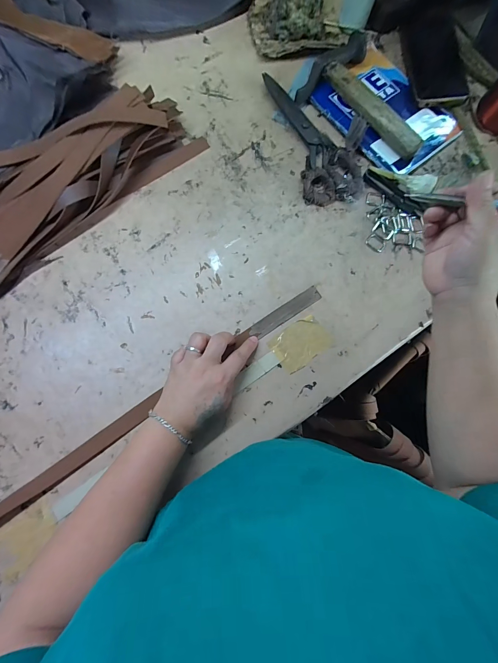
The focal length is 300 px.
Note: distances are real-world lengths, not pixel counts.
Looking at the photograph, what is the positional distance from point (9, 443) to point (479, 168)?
0.715 m

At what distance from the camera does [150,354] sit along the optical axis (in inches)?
14.86

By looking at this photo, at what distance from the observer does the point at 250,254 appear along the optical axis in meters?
0.405

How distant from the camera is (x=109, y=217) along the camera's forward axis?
41.0cm

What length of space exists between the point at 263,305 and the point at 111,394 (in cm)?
22.0

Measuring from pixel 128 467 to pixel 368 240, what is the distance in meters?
0.398

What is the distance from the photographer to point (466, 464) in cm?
26.9

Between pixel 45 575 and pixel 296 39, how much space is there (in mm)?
709

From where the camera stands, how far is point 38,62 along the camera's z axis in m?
0.412

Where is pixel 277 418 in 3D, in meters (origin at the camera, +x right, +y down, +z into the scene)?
(0.034, 0.106, 0.365)

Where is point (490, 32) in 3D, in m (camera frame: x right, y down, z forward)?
(0.357, -0.442, 0.442)

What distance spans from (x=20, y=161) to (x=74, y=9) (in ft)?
0.887

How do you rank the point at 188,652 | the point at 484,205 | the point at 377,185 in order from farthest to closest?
the point at 377,185 > the point at 484,205 > the point at 188,652

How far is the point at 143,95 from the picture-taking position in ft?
1.268

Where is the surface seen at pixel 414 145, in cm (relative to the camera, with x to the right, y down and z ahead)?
(22.8, -25.6, 41.1)

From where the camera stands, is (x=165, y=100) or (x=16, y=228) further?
(x=165, y=100)

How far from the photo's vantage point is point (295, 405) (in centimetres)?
36.8

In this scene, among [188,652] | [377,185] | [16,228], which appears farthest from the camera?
[377,185]

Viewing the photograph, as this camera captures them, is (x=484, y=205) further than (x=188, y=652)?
Yes

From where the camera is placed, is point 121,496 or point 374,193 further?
point 374,193

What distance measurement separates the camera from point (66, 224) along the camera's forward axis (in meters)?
0.396

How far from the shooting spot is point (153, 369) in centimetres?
37.4

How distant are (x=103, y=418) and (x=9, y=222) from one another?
0.276 meters
